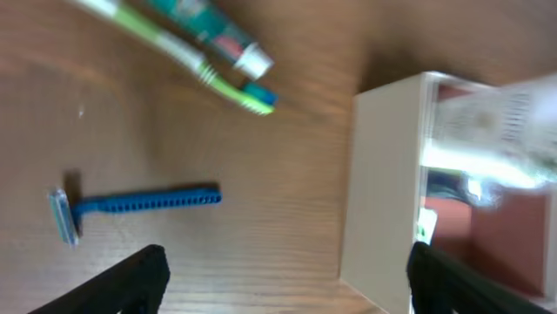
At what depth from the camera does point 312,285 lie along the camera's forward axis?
0.276m

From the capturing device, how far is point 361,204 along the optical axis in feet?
0.872

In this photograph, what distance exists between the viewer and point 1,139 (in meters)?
0.191

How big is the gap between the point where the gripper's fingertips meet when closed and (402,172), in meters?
0.160

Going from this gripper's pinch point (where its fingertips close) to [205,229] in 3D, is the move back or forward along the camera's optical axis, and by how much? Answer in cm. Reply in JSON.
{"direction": "forward", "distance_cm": 14.4}

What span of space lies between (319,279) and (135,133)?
215mm

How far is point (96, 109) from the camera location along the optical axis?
0.693 ft

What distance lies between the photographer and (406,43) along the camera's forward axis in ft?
1.060

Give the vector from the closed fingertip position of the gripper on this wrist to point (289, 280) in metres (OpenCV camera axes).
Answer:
(0.009, 0.082, 0.172)

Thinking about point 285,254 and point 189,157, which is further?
point 285,254

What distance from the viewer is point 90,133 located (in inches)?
8.26

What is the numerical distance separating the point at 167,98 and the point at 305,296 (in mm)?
220

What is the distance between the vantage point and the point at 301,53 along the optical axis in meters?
0.274

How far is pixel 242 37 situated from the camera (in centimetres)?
23.8

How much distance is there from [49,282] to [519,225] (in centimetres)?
43.6

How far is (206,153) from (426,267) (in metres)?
0.193

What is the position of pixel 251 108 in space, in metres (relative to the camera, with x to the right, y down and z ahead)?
(-0.026, -0.044, 0.253)

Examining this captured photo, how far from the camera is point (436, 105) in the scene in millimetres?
215

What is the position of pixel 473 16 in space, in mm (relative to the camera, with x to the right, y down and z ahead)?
(251, -185, 366)

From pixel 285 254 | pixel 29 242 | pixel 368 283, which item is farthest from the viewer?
pixel 285 254

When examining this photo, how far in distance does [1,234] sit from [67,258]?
0.043m

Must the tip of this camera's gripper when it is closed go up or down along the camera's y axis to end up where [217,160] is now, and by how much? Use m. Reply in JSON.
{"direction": "up", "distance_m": 0.031}

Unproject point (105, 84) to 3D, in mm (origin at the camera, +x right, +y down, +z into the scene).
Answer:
(-134, -56, 214)

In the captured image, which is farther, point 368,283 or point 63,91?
point 368,283

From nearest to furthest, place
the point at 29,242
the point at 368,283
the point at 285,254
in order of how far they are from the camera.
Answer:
the point at 29,242
the point at 368,283
the point at 285,254

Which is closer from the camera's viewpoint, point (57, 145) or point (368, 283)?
point (57, 145)
